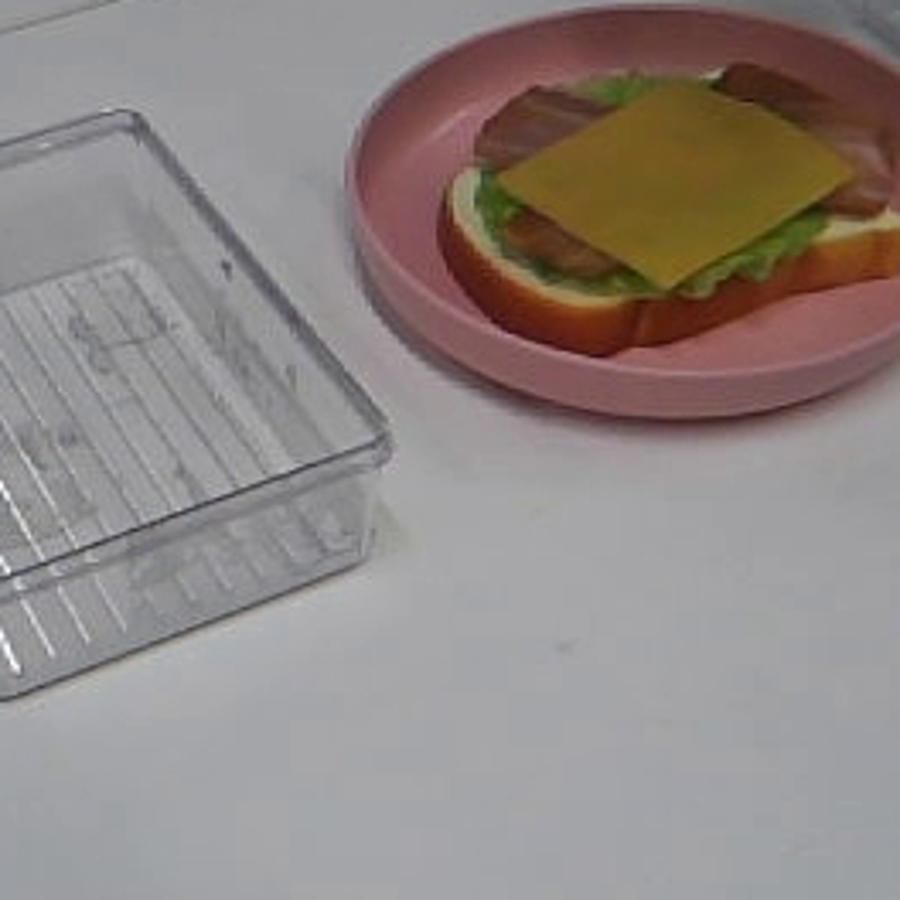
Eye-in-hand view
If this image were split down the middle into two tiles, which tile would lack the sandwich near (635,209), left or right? left
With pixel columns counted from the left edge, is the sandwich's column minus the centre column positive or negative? positive
